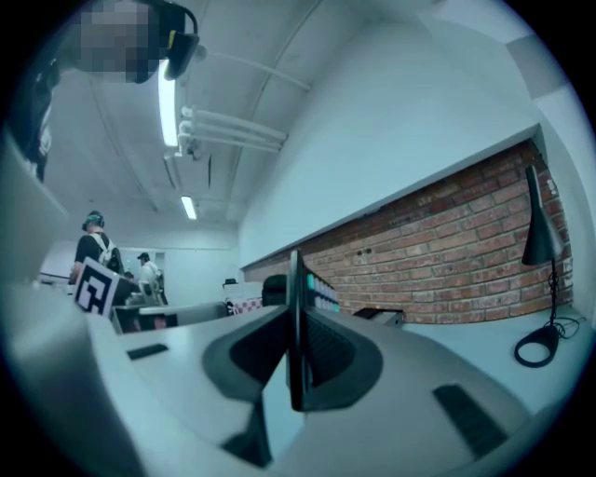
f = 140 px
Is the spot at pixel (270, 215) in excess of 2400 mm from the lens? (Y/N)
N
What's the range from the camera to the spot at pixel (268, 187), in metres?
1.988 m
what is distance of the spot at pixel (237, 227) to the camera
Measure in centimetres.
439.1 cm
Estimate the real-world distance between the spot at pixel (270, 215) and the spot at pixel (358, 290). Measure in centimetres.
144.2 cm
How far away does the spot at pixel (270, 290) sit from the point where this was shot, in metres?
1.318 m
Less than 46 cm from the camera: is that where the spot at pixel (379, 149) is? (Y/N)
N
